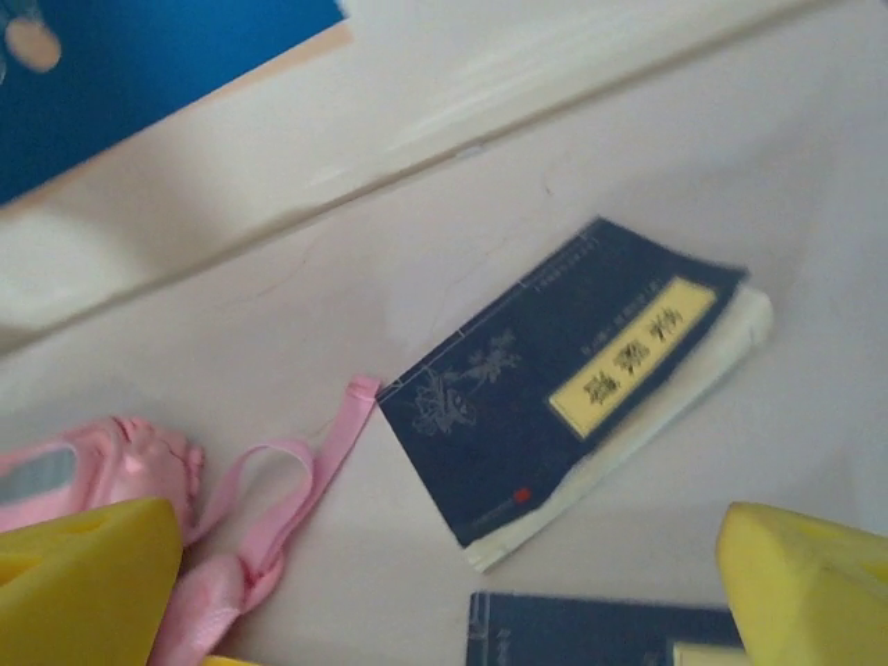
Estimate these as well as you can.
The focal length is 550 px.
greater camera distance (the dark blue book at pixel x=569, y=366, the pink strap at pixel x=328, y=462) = the pink strap
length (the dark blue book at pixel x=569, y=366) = 18.4 centimeters
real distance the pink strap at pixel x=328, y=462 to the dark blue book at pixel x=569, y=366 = 16.0 centimeters
